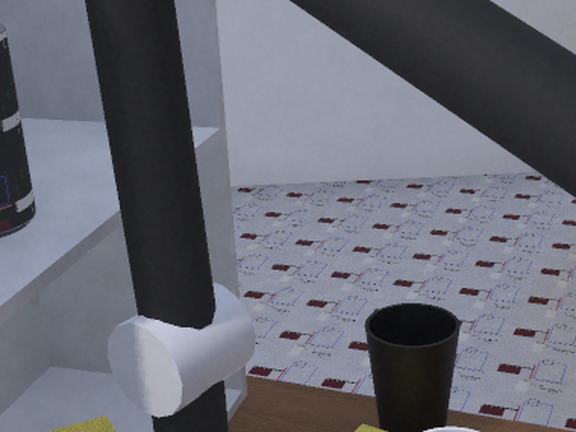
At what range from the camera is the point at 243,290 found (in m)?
2.803

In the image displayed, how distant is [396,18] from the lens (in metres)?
0.412

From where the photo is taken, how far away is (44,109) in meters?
0.849

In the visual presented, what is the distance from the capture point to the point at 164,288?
1.859ft

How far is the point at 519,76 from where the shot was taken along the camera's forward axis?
1.276 feet

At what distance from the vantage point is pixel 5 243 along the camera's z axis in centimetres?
61.1
